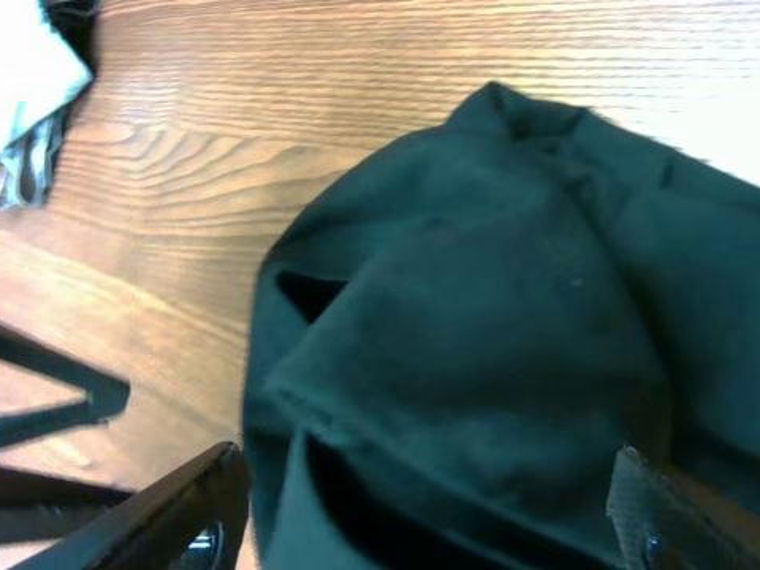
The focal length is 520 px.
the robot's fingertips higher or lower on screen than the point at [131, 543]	higher
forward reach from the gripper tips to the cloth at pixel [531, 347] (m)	0.05
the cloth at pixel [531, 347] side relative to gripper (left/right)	right
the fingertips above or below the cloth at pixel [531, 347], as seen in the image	below
